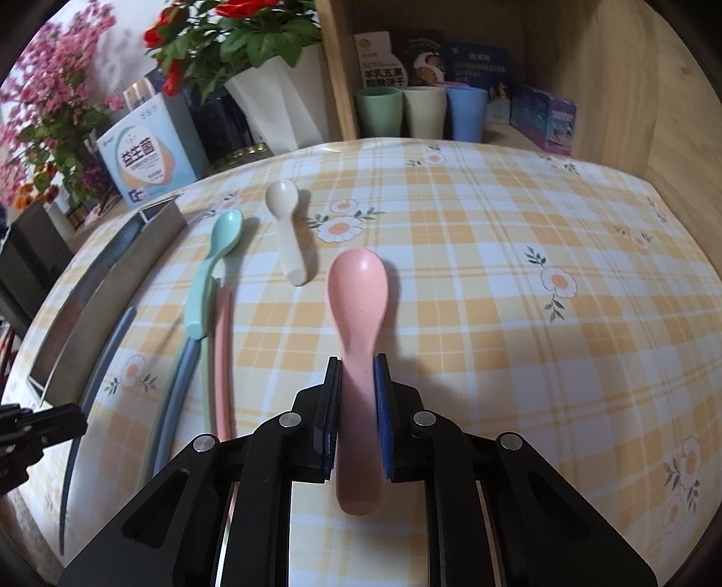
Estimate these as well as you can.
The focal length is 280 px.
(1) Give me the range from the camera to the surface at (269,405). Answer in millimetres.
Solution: The camera is 136 mm from the surface at (269,405).
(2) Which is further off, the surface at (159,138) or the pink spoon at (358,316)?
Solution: I'd go with the surface at (159,138).
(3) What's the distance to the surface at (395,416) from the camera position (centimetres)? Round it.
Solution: That's 8 cm.
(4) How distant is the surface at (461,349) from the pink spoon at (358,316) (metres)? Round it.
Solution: Around 0.06 m, point to point.
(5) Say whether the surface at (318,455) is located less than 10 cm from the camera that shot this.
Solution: yes
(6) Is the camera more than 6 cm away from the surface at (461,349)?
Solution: yes
